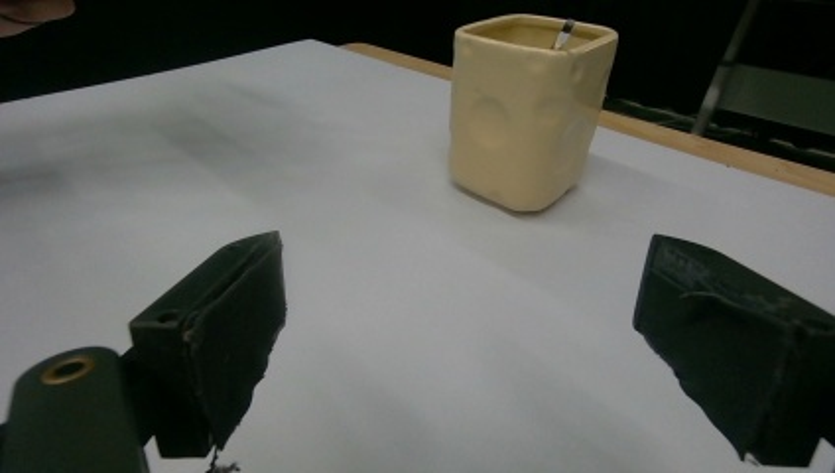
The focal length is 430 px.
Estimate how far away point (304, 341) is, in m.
0.215
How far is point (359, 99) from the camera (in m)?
0.472
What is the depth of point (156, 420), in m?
0.067
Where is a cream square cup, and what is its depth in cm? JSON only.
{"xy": [528, 87], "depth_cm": 24.0}
